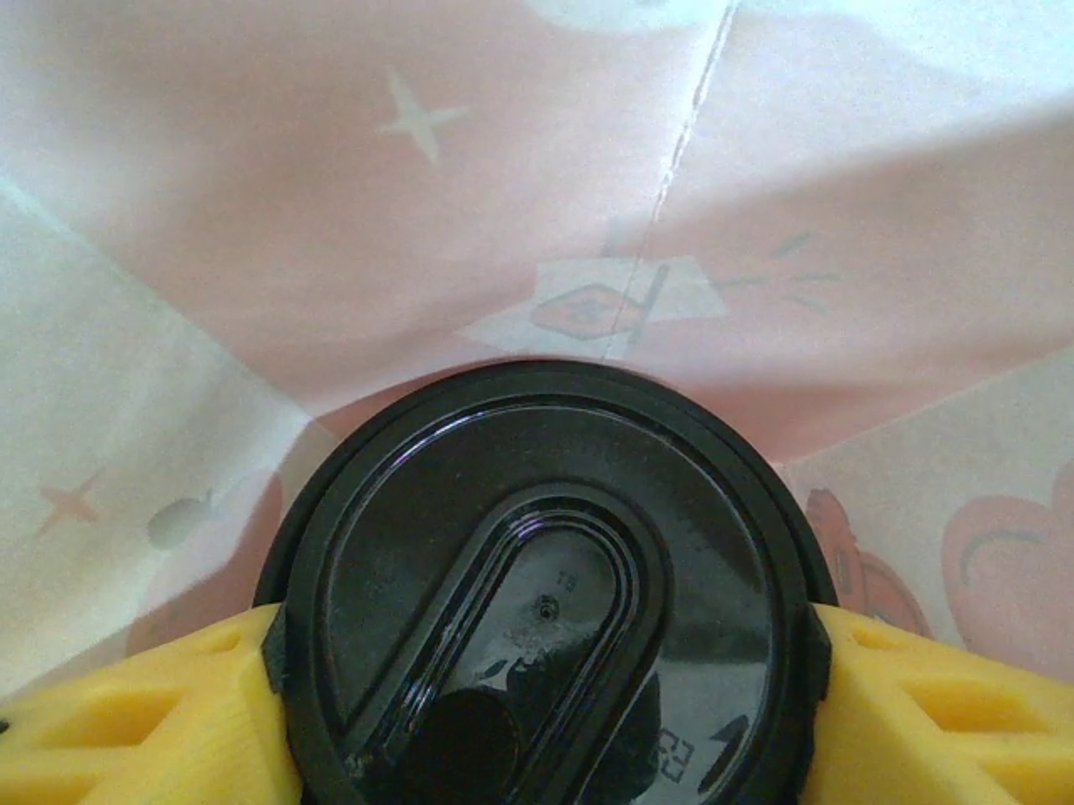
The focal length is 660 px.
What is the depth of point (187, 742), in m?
0.062
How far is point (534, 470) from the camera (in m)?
0.092
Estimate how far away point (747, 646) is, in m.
0.084
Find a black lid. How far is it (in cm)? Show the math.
Location: (546, 579)
Opposite edges: (262, 582), (829, 582)
Size in pixels = 829 - 262 = 567 px
True size ≈ 7.7 cm
Distance = focal length · true size / size in pixels = 660 · 7.7 / 567 = 9.0 cm
